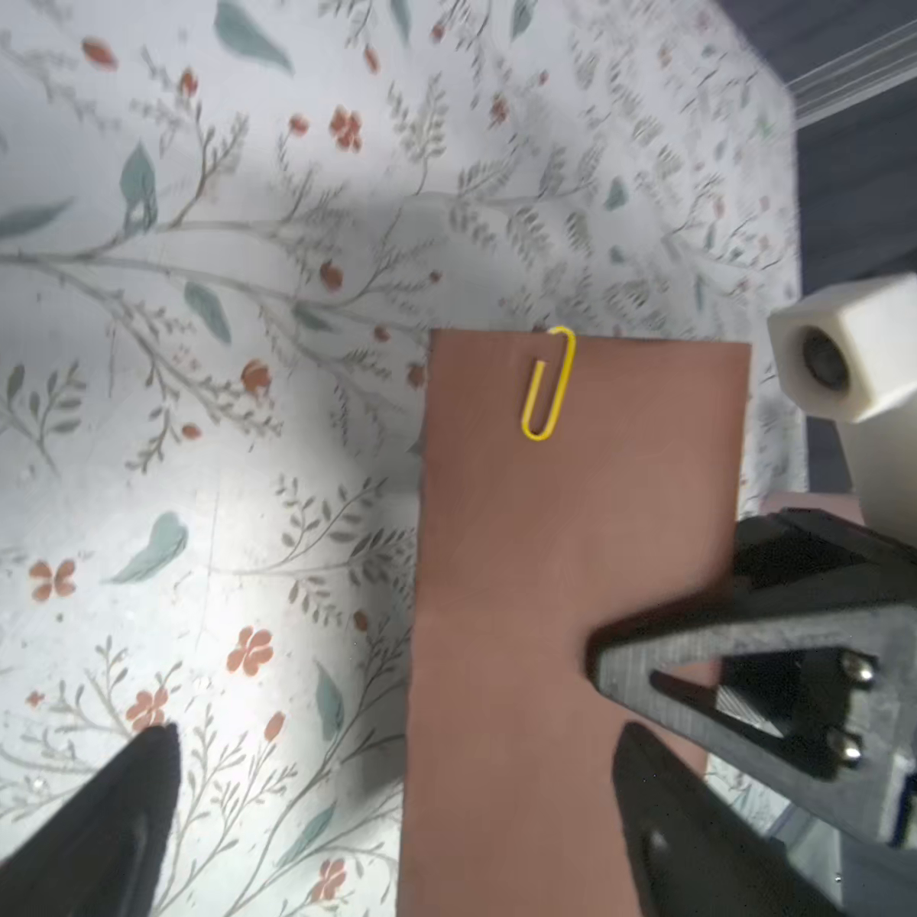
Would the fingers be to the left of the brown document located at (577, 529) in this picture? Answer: yes
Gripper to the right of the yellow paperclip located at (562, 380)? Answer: no
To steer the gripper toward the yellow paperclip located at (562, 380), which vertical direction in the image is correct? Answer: up
